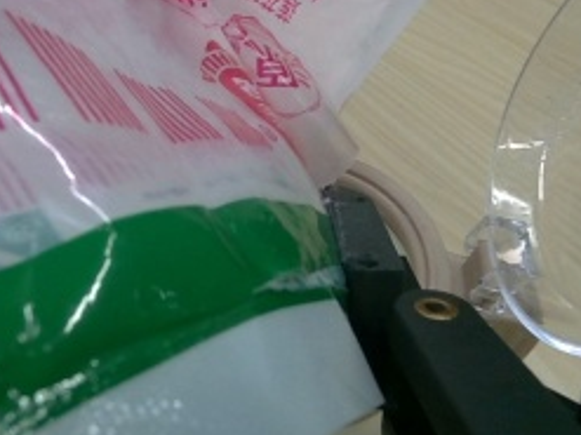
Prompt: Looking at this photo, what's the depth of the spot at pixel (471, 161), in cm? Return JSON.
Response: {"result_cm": 28.8}

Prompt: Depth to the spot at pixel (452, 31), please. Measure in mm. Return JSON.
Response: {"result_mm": 366}

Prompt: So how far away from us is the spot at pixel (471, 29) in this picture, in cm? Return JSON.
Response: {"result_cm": 36.8}

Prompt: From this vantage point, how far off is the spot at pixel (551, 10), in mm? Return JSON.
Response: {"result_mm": 391}

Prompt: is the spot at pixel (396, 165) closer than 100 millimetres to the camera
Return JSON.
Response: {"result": false}

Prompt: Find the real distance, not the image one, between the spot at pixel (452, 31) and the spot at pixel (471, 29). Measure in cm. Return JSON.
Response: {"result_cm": 1.5}

